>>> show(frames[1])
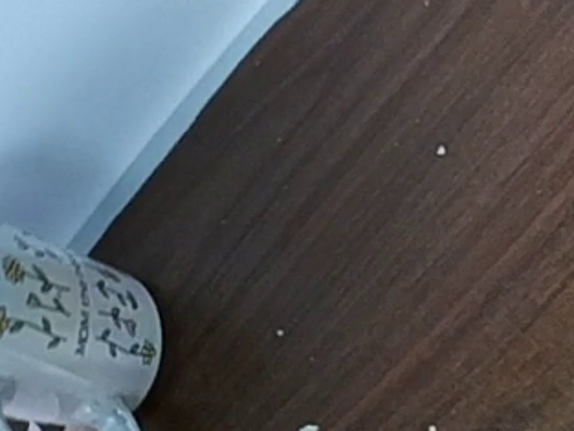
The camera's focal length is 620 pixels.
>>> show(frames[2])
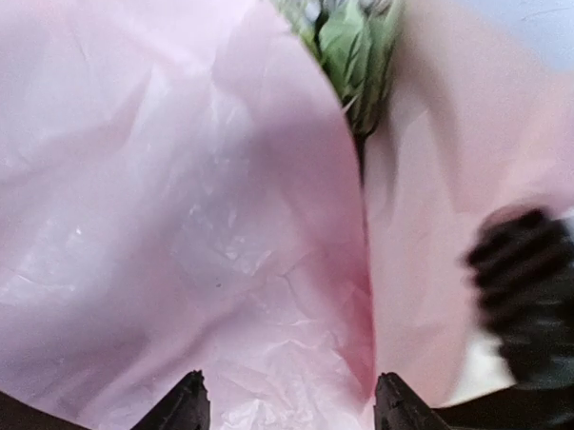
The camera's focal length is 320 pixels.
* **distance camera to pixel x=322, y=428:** 14.8 cm.
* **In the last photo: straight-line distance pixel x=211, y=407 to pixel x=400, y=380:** 9.9 cm.
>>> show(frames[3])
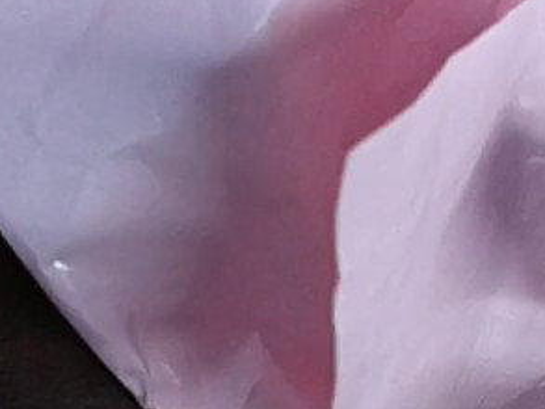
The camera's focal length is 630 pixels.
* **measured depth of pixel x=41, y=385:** 13.5 cm.
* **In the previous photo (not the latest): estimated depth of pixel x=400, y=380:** 8.1 cm.
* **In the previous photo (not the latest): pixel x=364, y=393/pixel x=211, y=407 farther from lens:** Pixel x=364, y=393.
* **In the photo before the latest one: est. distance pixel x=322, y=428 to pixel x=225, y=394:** 5.9 cm.
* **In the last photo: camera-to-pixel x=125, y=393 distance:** 14.8 cm.
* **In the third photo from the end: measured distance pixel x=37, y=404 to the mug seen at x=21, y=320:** 4.3 cm.
